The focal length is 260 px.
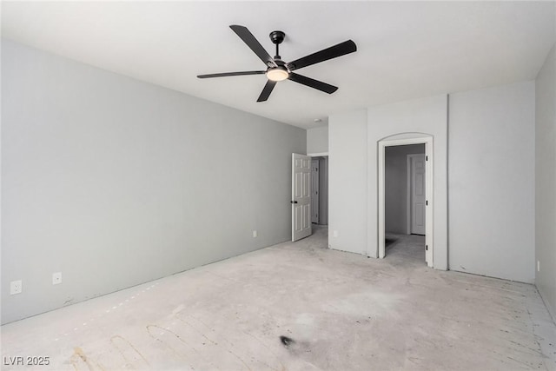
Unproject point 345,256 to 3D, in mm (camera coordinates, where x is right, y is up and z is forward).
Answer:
(1178, -1246, 4598)

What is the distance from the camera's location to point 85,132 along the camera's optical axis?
2879 mm

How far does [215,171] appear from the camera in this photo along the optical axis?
4.28 meters

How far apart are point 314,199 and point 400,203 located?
2.48m

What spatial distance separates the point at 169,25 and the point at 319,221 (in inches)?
265

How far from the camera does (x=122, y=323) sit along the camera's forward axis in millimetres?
2406

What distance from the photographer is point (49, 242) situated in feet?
8.66

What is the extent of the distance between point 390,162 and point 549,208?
4199mm

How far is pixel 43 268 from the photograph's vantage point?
260 centimetres

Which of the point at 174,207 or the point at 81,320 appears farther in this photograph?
the point at 174,207

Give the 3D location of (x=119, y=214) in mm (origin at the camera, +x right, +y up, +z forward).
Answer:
(-1903, -344, 3154)

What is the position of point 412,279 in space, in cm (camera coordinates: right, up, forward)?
(179, -125, 351)

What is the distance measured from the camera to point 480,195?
12.0 ft

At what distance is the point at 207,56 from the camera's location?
266 cm

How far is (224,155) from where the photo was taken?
174 inches

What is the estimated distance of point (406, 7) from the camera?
1915 millimetres

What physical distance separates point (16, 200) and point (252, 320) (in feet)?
8.09

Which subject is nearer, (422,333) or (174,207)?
(422,333)

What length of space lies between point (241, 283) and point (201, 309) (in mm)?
756

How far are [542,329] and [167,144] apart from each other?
175 inches

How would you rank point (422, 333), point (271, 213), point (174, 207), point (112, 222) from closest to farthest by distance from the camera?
point (422, 333)
point (112, 222)
point (174, 207)
point (271, 213)

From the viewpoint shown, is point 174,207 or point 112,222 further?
point 174,207

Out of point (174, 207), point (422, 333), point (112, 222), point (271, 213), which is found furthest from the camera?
point (271, 213)
